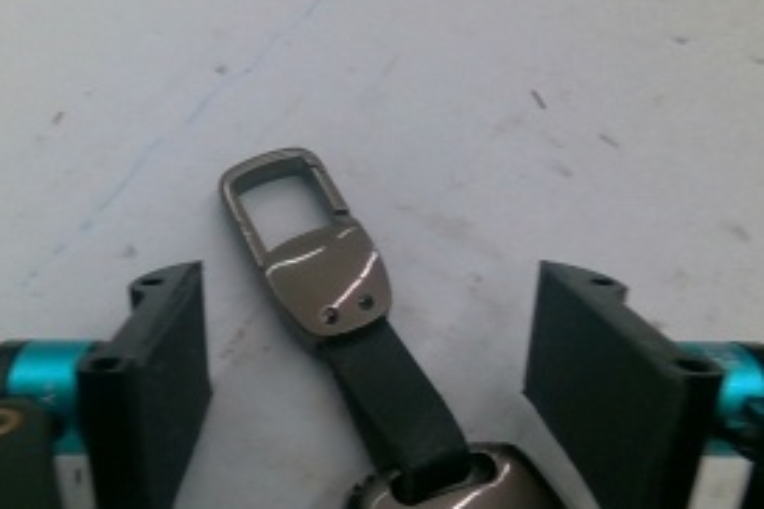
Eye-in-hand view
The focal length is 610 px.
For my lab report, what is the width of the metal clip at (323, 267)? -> Roughly 2.0 cm.
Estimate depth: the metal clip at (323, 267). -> Roughly 10.7 cm.
